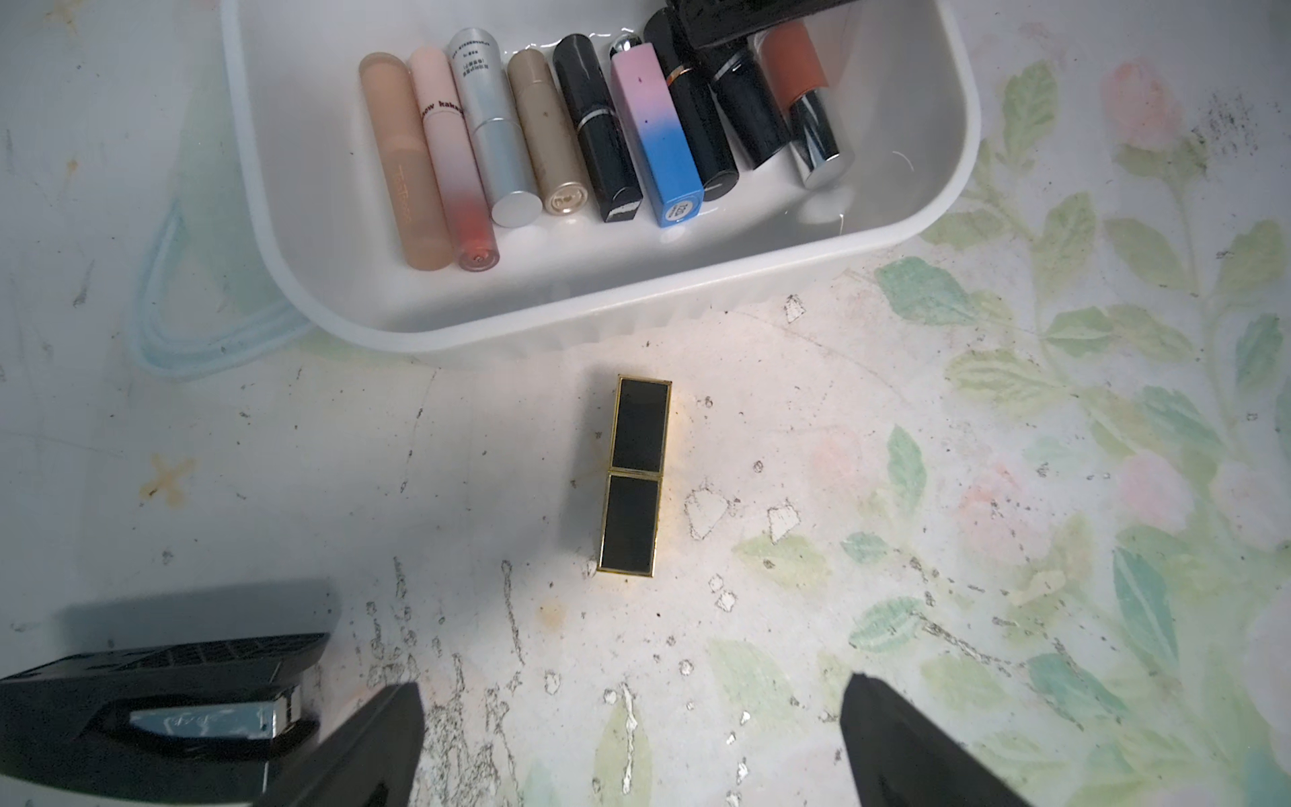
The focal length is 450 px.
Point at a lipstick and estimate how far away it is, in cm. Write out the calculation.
Pixel: (473, 48)
Edges: (470, 133), (517, 120)
Span in pixels = √((517 − 470)² + (133 − 120)²) = 49 px
Actual span ≈ 2.1 cm
Depth = focal length × actual span / span in pixels = 450 × 2.1 / 49 = 19.3 cm
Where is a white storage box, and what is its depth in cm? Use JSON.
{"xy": [585, 278], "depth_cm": 21.0}
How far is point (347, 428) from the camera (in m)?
0.198
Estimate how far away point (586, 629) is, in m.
0.194
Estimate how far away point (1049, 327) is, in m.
0.221
